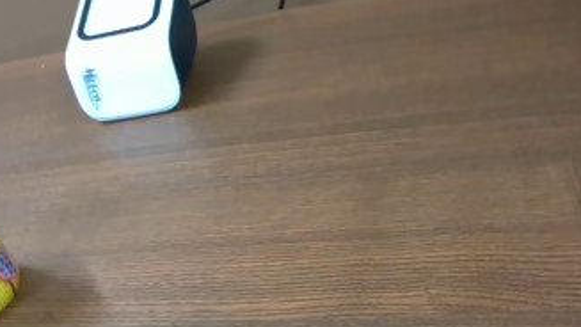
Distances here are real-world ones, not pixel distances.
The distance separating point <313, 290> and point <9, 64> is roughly 20.8 in.
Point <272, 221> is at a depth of 13.1 in.
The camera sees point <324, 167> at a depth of 14.2 in.
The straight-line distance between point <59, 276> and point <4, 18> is 17.0 in.
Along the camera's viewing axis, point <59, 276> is 13.3 in out.
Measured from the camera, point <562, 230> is 11.0 in away.
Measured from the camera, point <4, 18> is 25.7 in away.
